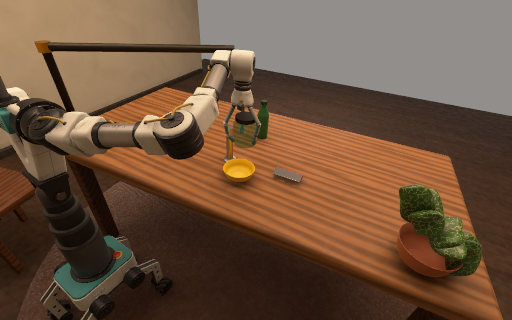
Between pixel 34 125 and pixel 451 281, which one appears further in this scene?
pixel 451 281

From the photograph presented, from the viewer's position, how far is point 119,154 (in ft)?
4.019

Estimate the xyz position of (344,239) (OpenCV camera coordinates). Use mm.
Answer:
(315, 283, 885)

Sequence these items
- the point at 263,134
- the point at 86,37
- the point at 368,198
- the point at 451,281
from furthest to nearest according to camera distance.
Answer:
the point at 86,37
the point at 263,134
the point at 368,198
the point at 451,281

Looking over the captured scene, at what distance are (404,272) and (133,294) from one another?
4.818 ft

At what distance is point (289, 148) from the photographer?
135.1 centimetres

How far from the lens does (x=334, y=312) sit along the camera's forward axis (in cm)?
147.4

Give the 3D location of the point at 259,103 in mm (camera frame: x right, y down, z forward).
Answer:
(55, -896, 3949)

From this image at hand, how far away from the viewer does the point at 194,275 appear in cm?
161.1

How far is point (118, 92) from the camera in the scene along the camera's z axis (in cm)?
354.9

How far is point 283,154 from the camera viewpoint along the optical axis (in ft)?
4.269

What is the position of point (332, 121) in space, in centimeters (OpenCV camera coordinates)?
(109.5, -55.1, 356.6)

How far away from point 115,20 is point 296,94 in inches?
111.89

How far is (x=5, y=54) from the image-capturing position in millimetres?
2348

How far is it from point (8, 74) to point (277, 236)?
3.102 metres

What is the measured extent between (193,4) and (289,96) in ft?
7.766

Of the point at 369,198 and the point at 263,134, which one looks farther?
the point at 263,134

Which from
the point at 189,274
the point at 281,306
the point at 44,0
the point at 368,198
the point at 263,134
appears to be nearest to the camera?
the point at 368,198

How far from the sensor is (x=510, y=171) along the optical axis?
278.3 cm

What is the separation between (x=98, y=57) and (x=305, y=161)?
10.526 feet

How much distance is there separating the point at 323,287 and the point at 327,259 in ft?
3.022

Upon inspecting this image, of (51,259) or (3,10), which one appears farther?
(3,10)

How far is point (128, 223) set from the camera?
1.917 meters
